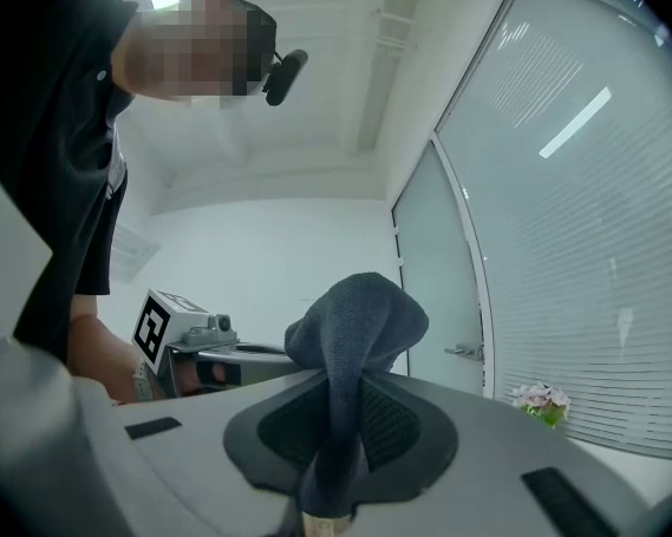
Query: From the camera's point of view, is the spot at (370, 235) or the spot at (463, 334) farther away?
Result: the spot at (370, 235)
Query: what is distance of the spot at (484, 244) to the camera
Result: 67.5 centimetres
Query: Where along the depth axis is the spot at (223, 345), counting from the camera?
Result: 17.5 centimetres
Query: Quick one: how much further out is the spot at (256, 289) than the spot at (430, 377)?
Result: 56.5 centimetres
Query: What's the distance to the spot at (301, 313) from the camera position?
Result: 156.9 centimetres
